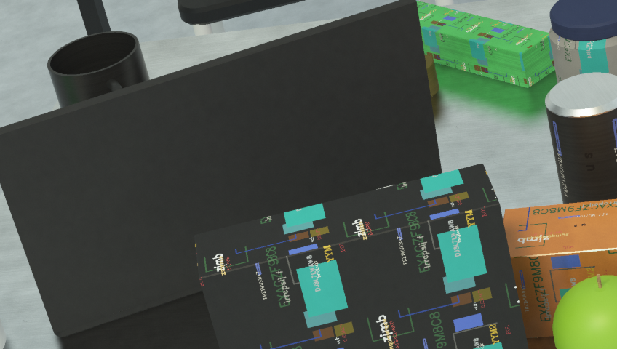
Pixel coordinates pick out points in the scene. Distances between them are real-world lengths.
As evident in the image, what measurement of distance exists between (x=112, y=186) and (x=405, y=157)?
0.243 m

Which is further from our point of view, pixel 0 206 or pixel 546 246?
pixel 0 206

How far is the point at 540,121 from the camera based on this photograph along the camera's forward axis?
166.6cm

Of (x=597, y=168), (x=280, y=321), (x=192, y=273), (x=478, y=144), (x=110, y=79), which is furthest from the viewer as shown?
(x=110, y=79)

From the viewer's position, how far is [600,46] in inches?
59.47

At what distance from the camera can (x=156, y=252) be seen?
1.502 meters

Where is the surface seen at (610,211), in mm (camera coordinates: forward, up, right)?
(1374, -28, 222)

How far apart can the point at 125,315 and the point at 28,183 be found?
0.168 metres

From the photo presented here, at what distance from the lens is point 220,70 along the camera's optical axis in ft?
4.628

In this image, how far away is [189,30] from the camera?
156.89 inches

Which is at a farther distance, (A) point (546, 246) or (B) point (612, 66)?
(B) point (612, 66)

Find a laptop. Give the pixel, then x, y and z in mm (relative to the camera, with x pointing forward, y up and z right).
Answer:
(212, 158), at (1461, 12, -75)

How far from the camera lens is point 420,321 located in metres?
1.292

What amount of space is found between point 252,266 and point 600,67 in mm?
408

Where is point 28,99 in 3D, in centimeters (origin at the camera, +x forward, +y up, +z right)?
(386.2, 15.4, -57.9)

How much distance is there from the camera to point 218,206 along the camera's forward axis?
1.492 metres

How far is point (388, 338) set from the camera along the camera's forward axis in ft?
4.251

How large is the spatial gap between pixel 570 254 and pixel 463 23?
49.2cm
